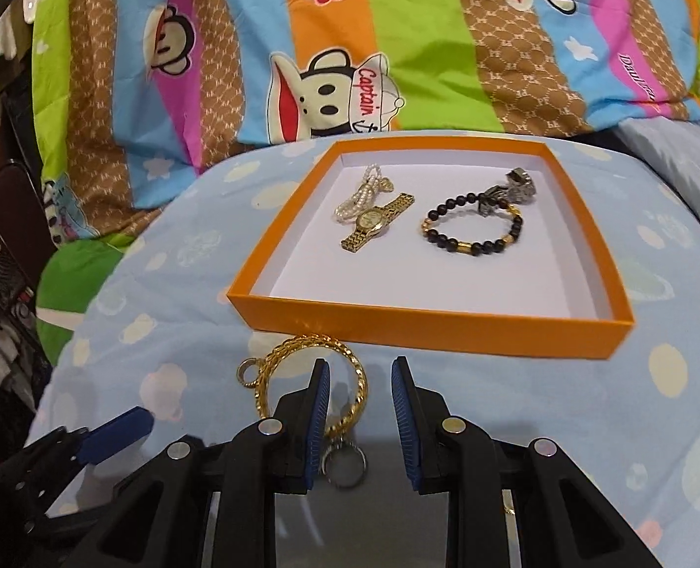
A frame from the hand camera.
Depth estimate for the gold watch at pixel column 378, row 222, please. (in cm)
20.9
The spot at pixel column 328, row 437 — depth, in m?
0.125
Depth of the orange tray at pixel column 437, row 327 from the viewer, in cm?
12.7
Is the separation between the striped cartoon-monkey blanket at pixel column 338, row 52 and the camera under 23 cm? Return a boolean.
false
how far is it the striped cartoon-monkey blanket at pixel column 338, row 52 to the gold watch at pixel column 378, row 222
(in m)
0.364
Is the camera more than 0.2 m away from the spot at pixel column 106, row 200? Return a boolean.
true
